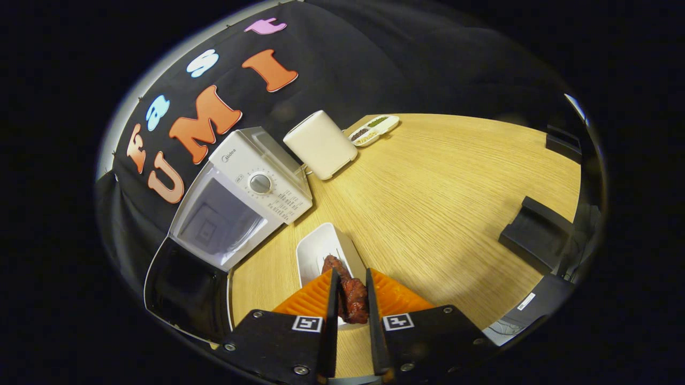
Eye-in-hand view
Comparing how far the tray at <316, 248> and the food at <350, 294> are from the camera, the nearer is the food.
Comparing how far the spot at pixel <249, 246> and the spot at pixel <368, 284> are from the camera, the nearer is the spot at pixel <368, 284>.
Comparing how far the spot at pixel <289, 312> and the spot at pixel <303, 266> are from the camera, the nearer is the spot at pixel <289, 312>.
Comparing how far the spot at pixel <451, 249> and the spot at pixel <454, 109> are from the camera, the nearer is the spot at pixel <451, 249>.
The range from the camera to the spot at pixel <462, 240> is 15 cm.
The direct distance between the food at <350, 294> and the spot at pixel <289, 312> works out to 5 cm.
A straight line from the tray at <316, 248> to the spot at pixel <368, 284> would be 14 cm long.
